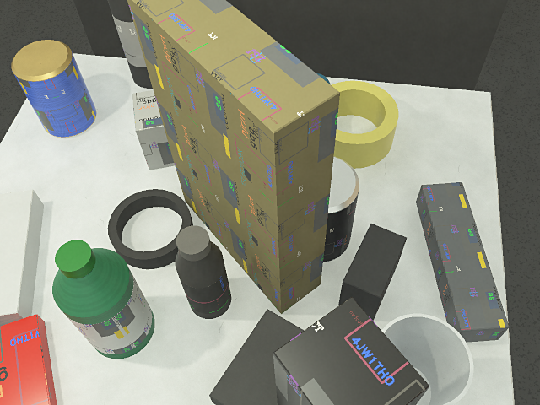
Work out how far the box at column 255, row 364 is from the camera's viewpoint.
About 20.8 inches.

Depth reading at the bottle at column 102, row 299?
Estimated at 18.5 inches.

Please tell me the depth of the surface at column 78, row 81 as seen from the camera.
27.3 inches or so.

